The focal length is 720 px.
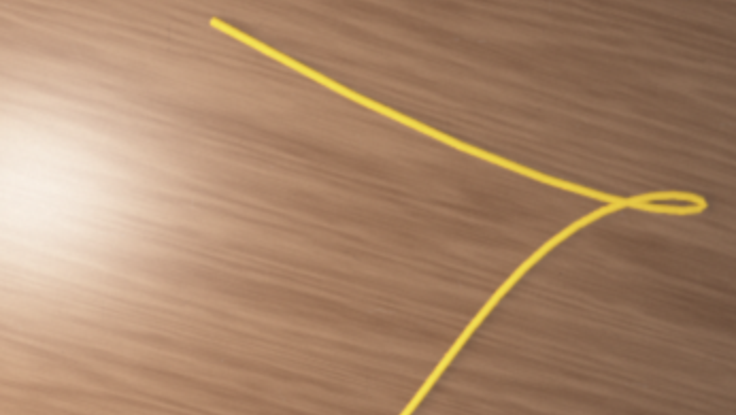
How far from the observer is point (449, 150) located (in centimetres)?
39.0

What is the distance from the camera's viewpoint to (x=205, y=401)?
401mm

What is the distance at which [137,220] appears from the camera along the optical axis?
0.39 meters

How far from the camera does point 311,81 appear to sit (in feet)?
1.27

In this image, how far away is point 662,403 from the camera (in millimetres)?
402

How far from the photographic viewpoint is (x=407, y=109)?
1.273 ft
